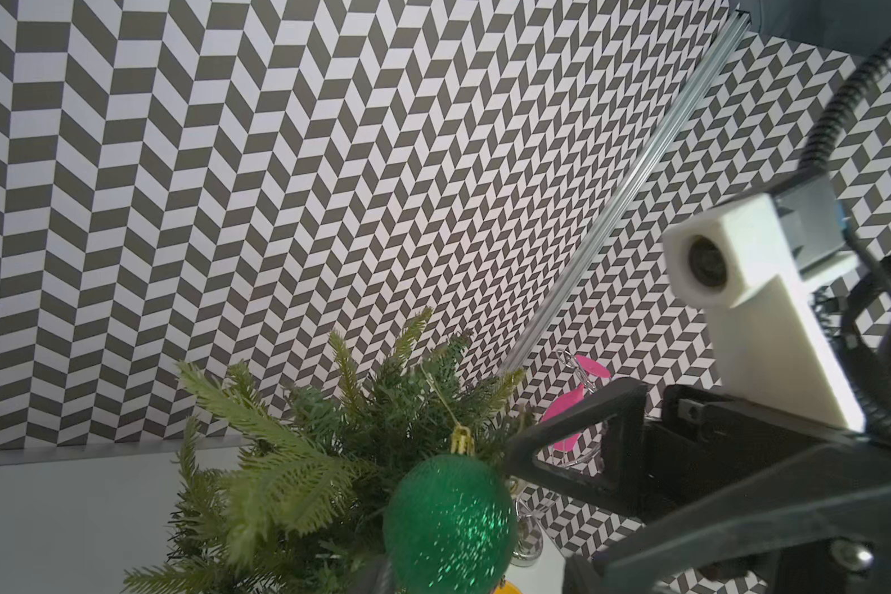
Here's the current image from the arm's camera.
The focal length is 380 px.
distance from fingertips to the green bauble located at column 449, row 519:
5.9 centimetres
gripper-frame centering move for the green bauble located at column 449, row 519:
0.3 centimetres to the left and 3.8 centimetres down
